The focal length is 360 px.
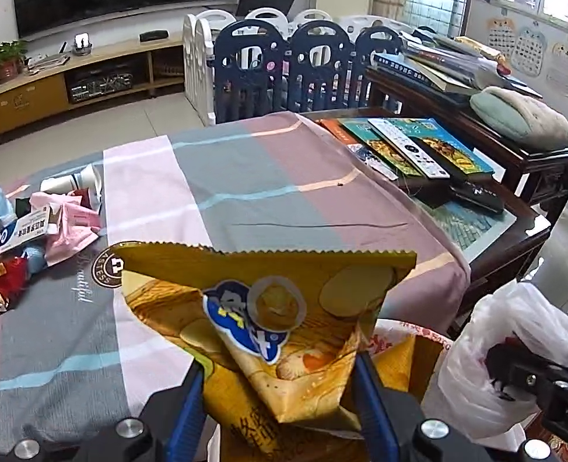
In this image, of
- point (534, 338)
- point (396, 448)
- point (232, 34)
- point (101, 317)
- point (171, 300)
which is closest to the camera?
point (396, 448)

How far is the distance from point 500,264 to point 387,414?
1.667ft

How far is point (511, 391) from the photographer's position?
147mm

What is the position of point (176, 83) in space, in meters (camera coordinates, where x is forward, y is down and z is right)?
(2.317, -1.059, -0.750)

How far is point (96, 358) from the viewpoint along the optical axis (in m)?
0.301

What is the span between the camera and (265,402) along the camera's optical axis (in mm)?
102

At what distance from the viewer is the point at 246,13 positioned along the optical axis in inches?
95.82

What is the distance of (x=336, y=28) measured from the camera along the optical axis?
1644mm

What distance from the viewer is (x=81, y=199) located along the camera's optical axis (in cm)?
44.4

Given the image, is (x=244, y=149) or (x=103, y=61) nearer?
(x=244, y=149)

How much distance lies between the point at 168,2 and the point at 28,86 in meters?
1.186

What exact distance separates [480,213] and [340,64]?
152.1 centimetres

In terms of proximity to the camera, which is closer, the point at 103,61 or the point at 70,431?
the point at 70,431

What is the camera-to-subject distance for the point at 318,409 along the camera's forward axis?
0.098 meters

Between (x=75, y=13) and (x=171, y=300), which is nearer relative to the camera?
(x=171, y=300)

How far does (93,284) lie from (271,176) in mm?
318

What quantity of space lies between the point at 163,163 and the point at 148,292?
1.740ft

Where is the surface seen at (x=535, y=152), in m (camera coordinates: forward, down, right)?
(0.592, -0.177, 0.512)

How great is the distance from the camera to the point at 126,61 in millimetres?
2060

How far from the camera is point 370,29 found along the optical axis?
171.3cm

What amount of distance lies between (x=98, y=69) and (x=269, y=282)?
8.177 ft

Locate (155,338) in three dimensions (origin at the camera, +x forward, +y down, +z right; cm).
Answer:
(32.7, 10.4, -12.7)

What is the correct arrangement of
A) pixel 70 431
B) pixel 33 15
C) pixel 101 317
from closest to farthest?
pixel 70 431, pixel 101 317, pixel 33 15
